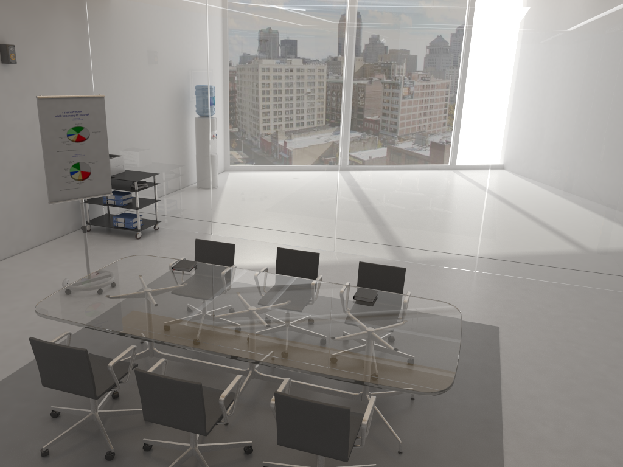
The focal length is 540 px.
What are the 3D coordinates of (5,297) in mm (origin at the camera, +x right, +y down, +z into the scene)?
(-3237, 680, 5713)

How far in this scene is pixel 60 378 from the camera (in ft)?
11.2

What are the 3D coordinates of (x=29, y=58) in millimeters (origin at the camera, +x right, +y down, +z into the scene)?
(-3515, -2188, 6726)

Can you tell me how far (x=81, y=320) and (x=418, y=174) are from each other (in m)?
4.44

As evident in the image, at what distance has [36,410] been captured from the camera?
3937mm

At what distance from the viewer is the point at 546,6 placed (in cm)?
586

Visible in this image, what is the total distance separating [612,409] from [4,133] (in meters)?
6.98

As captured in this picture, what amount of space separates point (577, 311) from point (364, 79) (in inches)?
144

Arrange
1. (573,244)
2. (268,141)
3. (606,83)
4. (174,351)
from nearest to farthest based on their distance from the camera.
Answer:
(174,351) < (606,83) < (573,244) < (268,141)

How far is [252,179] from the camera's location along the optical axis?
7.51m

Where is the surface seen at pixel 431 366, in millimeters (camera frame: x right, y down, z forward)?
(749, 828, 3362)

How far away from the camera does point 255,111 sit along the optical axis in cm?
721

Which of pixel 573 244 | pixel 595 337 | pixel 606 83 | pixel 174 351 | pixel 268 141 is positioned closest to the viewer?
pixel 174 351

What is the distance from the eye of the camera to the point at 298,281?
15.0 feet

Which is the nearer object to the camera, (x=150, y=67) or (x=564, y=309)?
(x=564, y=309)

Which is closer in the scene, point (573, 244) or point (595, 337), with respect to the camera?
point (595, 337)

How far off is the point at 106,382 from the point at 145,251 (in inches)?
149

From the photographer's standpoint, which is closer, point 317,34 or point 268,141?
point 317,34

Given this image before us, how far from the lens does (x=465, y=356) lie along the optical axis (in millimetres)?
4899

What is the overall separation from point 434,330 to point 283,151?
4066 mm

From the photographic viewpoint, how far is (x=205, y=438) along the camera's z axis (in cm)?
372

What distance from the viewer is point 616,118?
5962 mm

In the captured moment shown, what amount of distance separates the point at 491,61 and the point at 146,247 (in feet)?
16.3
